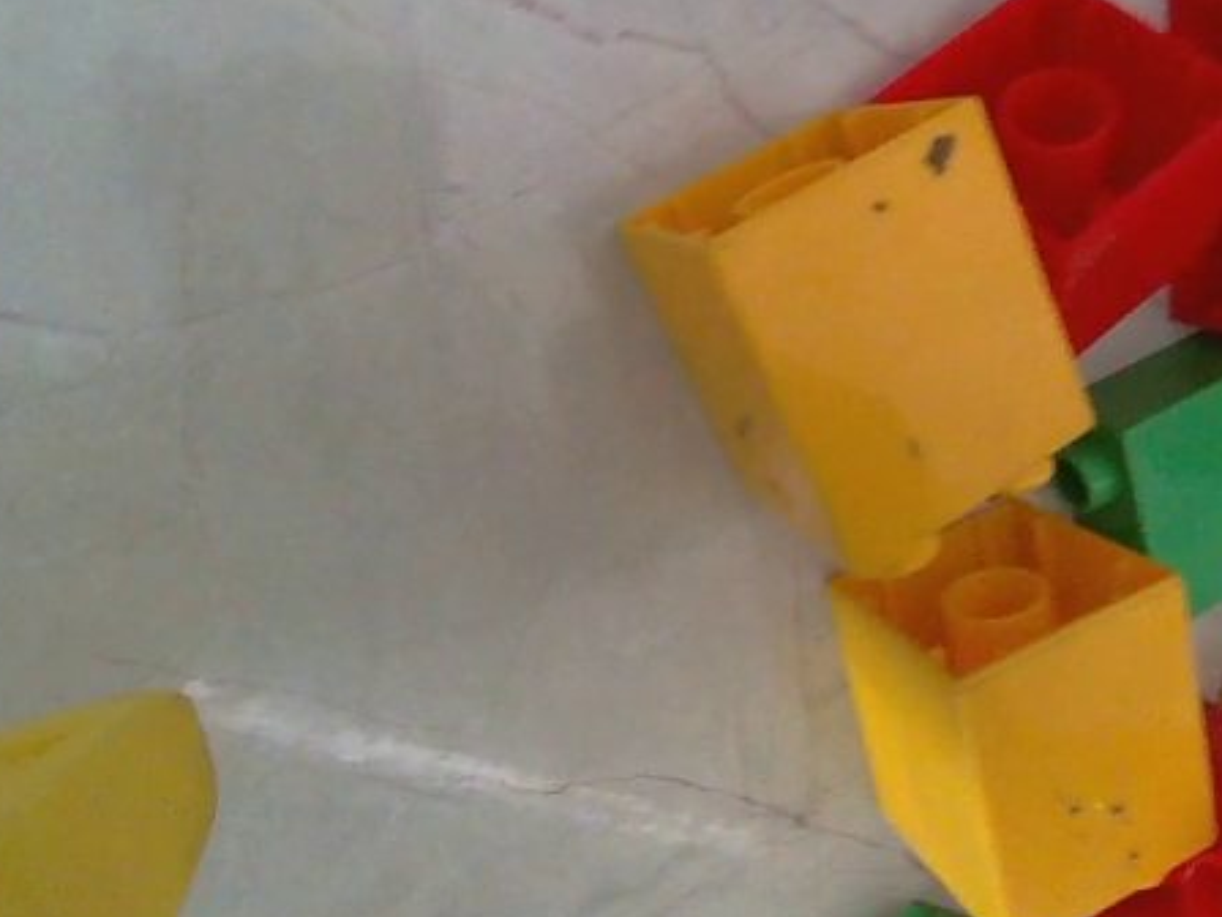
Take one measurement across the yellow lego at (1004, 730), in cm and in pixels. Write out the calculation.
True size ≈ 4.4 cm
Edge pixels: (870, 766), (1195, 681)
Apparent size = √((1195 − 870)² + (766 − 681)²) = 336 px
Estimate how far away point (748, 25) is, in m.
0.126
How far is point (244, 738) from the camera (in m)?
0.118
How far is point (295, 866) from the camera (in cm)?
12.3
